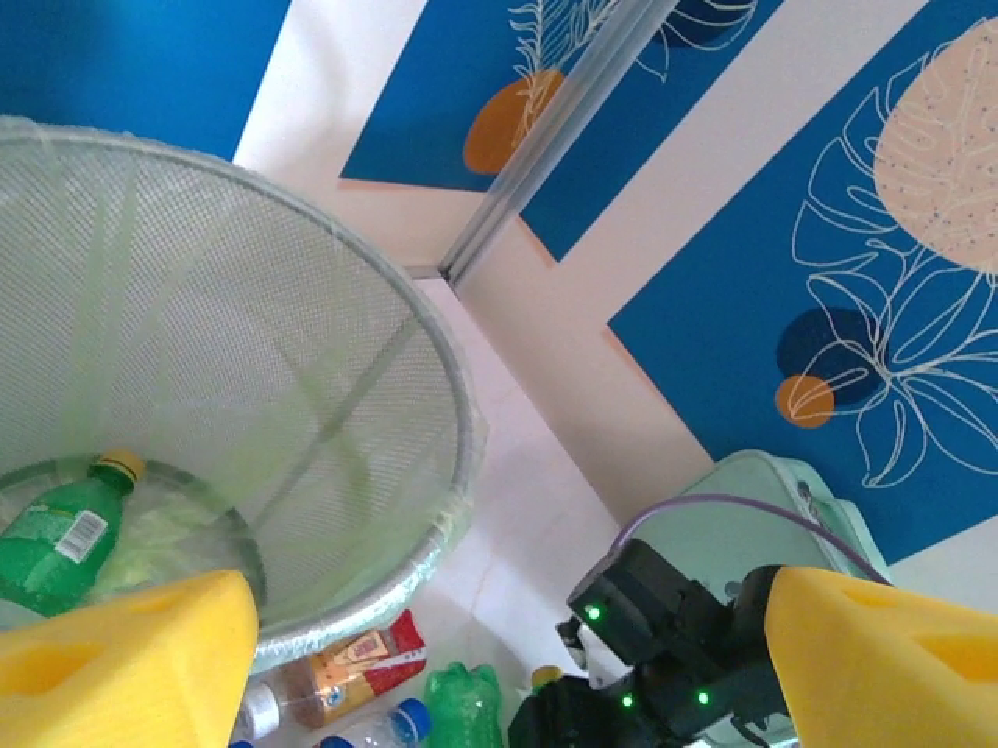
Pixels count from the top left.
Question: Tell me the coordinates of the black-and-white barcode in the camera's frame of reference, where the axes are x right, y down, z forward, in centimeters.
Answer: [-26.3, 10.0, 38.7]

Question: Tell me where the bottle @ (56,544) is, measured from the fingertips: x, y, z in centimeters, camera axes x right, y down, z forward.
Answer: [-27.0, 6.9, 27.4]

